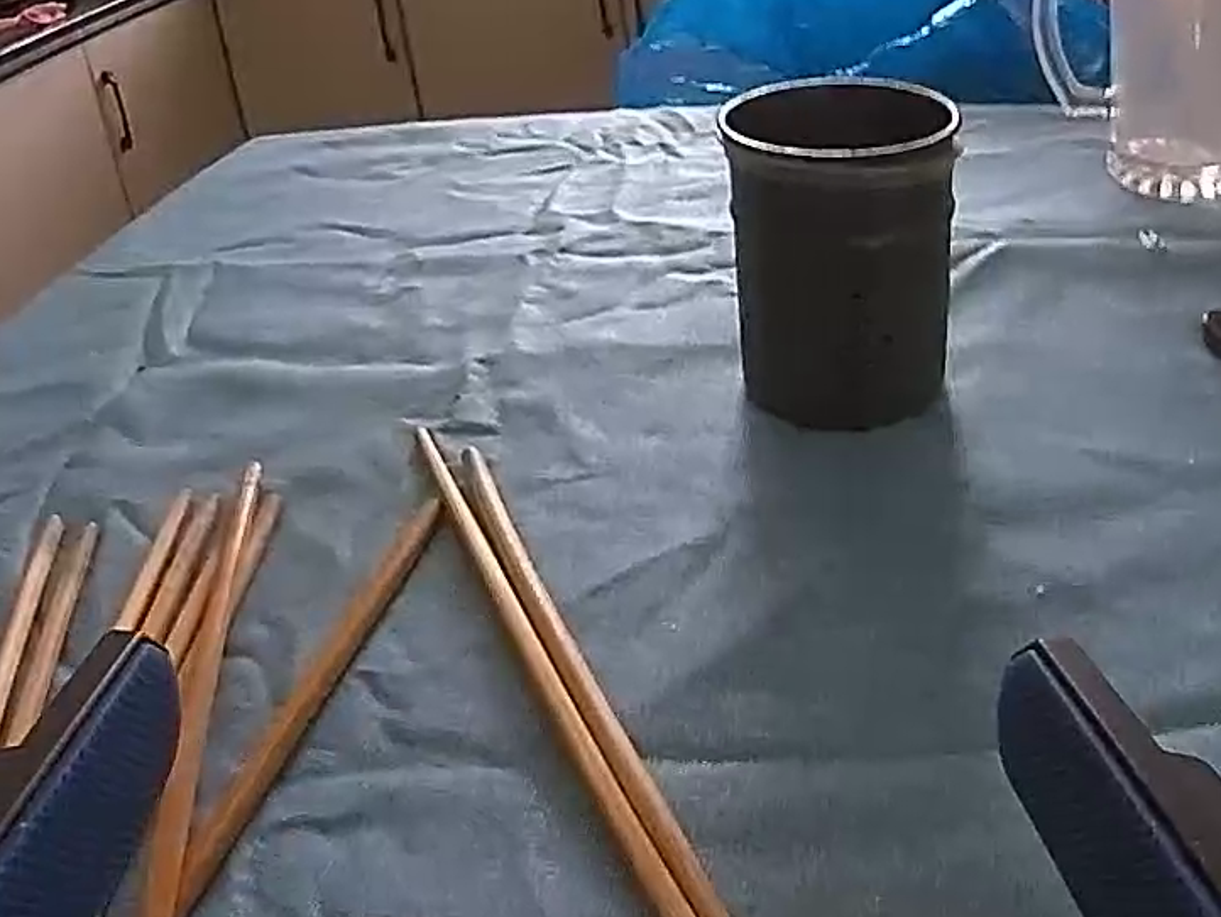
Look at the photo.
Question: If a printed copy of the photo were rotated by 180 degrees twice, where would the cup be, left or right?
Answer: Right.

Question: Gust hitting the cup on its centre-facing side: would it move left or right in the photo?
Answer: Right.

